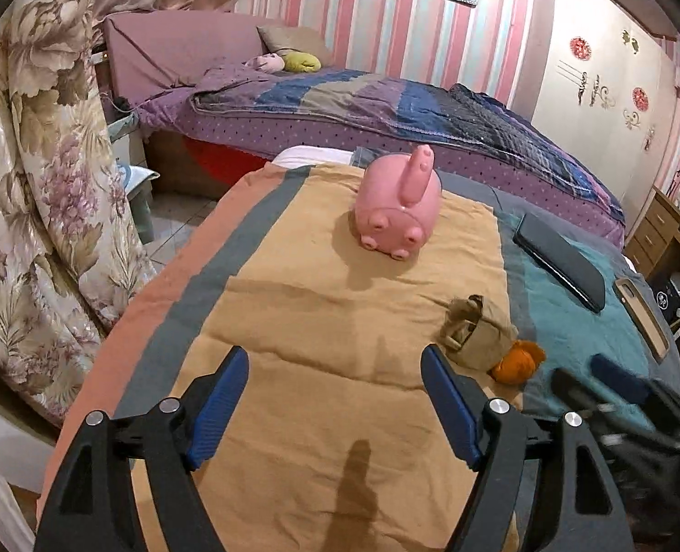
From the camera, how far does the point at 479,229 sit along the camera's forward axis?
0.286m

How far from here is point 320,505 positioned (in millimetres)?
101

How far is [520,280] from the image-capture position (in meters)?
0.247

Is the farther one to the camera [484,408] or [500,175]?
[500,175]

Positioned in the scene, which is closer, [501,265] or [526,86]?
[501,265]

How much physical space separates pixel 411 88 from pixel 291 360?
153.8 cm

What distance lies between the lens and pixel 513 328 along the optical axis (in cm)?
15.8

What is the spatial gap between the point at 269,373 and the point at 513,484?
139 mm

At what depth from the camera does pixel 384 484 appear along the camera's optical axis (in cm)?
11.3

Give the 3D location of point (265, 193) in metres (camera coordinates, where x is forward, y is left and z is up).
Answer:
(0.289, 0.080, 0.089)

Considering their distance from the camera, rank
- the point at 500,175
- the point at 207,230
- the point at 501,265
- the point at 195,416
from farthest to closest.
the point at 500,175, the point at 501,265, the point at 207,230, the point at 195,416

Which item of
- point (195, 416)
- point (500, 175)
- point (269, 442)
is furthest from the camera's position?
point (500, 175)

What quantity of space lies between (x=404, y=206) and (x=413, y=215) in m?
0.010

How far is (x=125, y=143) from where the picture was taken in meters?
0.817

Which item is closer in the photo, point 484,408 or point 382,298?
point 484,408

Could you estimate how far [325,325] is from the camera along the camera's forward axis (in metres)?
0.182

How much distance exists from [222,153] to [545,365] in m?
1.070

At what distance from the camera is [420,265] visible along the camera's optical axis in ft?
0.788

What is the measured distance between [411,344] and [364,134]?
28.71 inches

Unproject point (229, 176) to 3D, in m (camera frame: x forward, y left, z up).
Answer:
(0.962, 0.415, 0.375)

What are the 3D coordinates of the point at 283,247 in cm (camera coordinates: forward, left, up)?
(23.0, 4.7, 2.4)

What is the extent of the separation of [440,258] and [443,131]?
656 millimetres

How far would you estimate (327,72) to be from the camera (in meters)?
1.438
